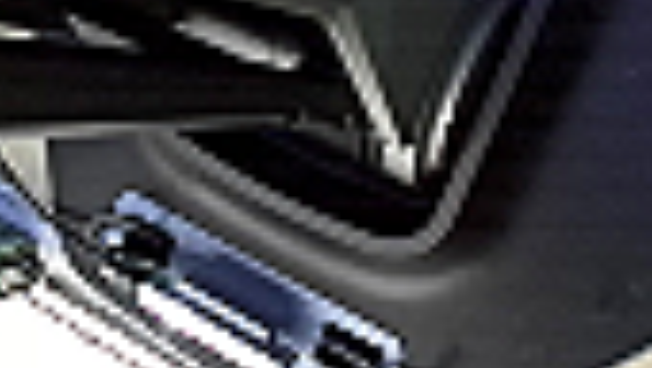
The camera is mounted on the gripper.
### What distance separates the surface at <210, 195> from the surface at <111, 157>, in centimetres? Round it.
8 centimetres

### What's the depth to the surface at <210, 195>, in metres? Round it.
0.48 metres

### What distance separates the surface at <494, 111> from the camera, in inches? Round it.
13 inches

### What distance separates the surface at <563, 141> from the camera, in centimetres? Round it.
36 centimetres

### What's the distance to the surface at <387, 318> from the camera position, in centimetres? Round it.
42 centimetres

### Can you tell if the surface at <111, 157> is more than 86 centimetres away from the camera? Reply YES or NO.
NO

